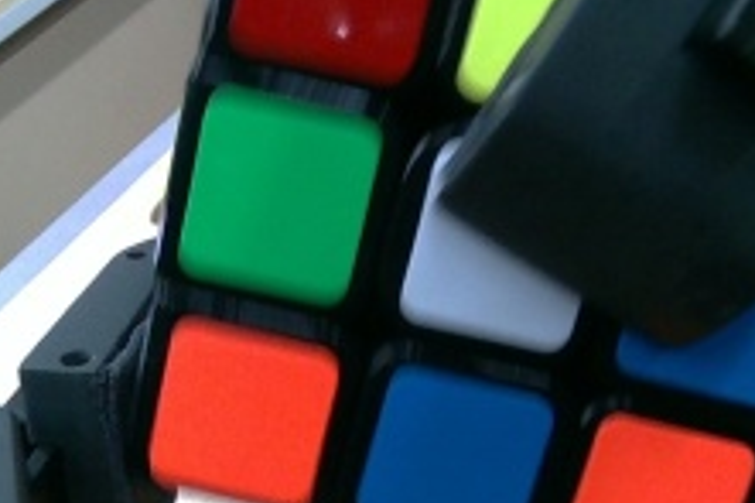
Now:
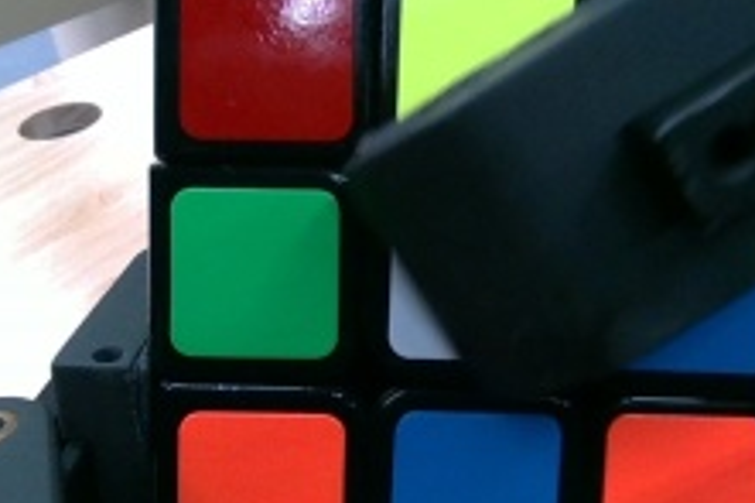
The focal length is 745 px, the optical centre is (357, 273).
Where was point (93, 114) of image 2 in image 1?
hidden
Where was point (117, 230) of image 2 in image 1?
hidden
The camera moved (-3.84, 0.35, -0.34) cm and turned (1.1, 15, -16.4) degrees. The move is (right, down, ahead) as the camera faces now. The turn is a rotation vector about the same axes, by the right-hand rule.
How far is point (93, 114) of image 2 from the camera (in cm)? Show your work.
Same point in image 1: hidden, so can't triangulate
Depth: about 44.7 cm
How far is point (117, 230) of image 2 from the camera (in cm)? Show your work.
Same point in image 1: hidden, so can't triangulate
Depth: about 33.9 cm
